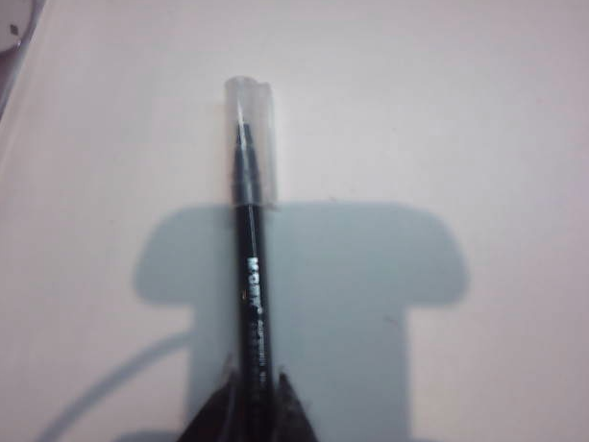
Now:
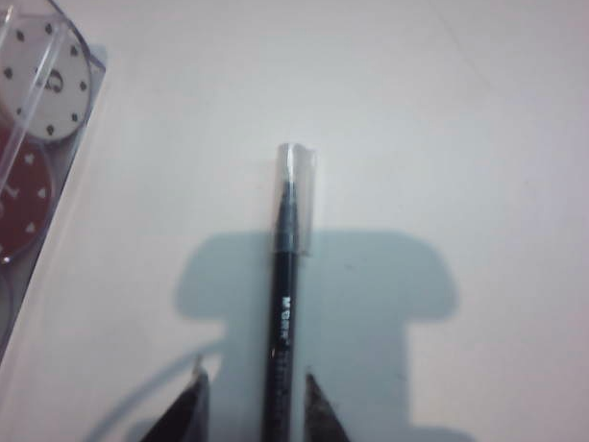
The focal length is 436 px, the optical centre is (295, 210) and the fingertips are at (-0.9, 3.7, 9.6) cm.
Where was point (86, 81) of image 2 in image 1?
out of view
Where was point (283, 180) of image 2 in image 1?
[235, 122]
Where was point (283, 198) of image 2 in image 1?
[237, 143]
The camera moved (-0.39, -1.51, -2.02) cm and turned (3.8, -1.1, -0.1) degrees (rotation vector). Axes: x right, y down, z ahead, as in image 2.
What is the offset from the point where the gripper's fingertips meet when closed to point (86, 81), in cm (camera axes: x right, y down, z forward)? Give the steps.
In image 1: out of view, so can't triangulate
Depth by eye ≈ 15.8 cm
Right of the camera = (x − centre x) × depth ÷ focal length = (86 − 295) × 15.8 ÷ 436 = -7.6 cm
Down from the camera = (y − centre y) × depth ÷ focal length = (81 − 210) × 15.8 ÷ 436 = -4.7 cm
From the fingertips = (right, down, depth) − fingertips = (-7.6, -4.7, 15.8) − (-0.9, 3.7, 9.6) = (-6.7, -8.4, 6.2) cm
Would closing now pinch that exact spot? no
